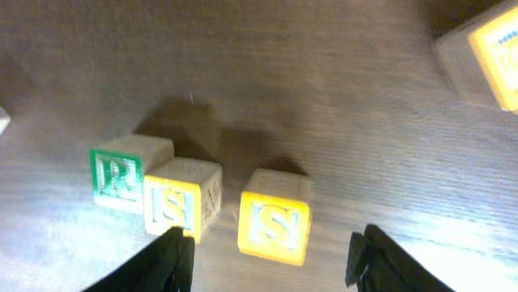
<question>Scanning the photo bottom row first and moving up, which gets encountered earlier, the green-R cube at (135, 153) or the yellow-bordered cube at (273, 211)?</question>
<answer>the yellow-bordered cube</answer>
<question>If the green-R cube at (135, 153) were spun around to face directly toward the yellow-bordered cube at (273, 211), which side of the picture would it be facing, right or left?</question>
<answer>right</answer>
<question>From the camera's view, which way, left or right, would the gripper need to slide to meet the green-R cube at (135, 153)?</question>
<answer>left</answer>
